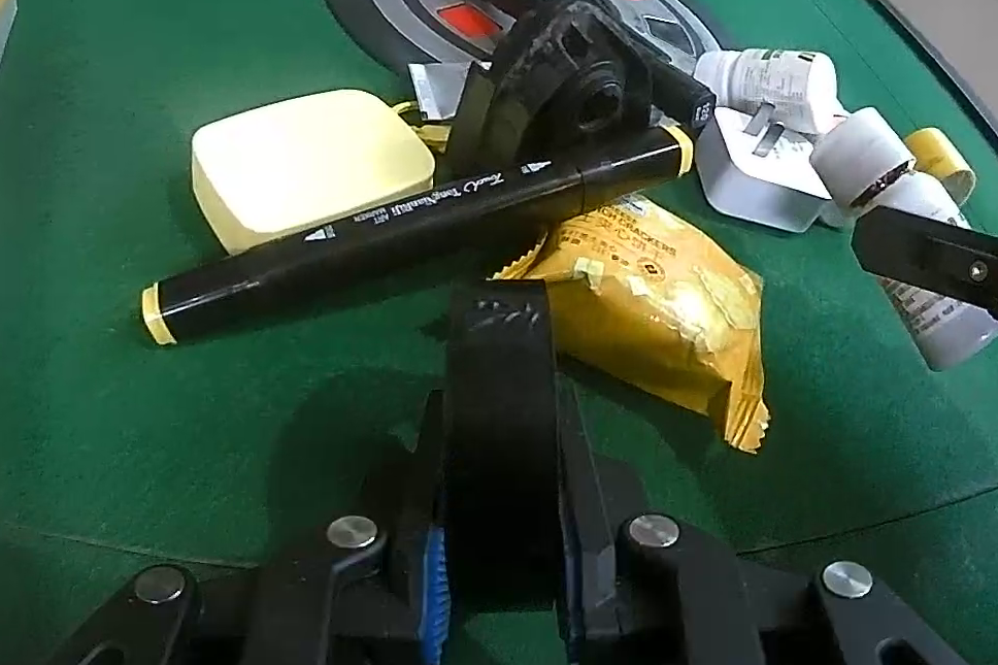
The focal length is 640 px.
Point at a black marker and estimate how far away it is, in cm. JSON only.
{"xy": [538, 194], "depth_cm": 16.2}
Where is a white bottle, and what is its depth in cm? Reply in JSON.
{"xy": [796, 81], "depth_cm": 23.1}
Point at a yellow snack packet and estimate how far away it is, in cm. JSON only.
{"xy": [653, 305], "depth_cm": 15.8}
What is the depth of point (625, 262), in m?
0.16
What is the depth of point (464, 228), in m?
0.16
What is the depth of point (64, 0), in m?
0.23
